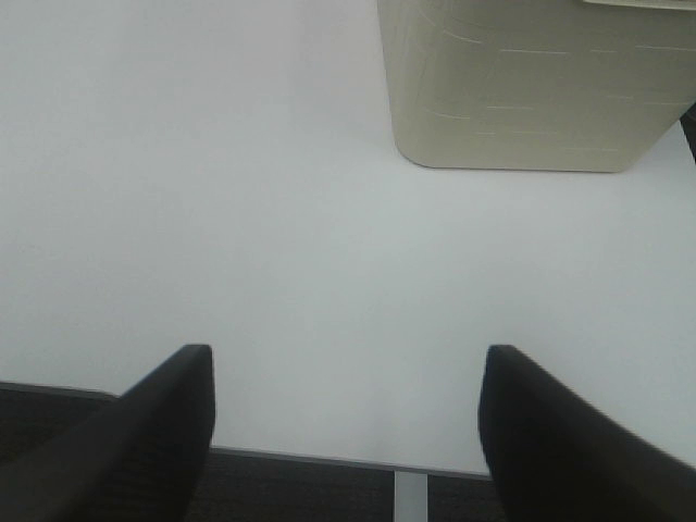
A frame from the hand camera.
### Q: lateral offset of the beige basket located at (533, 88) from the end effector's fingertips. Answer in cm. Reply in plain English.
Something like 12.1 centimetres right.

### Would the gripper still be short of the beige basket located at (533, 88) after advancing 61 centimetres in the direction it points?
No.

